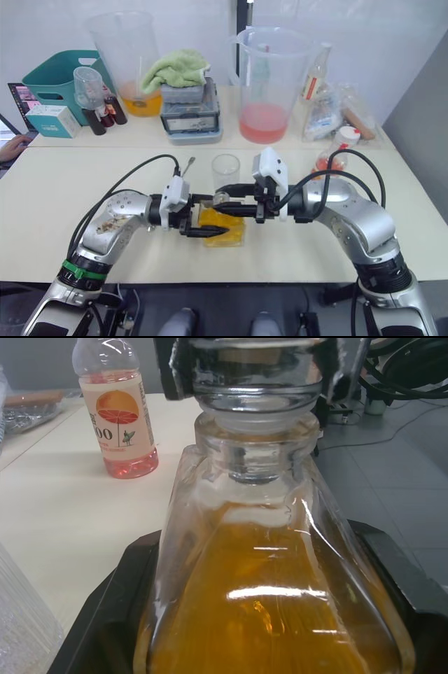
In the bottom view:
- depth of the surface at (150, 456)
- Approximately 32.9cm.
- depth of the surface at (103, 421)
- Approximately 29.0cm.
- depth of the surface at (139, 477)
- Approximately 32.3cm.
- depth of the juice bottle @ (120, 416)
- Approximately 28.9cm.
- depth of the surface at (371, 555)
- Approximately 6.8cm.
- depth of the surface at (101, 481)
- Approximately 31.9cm.
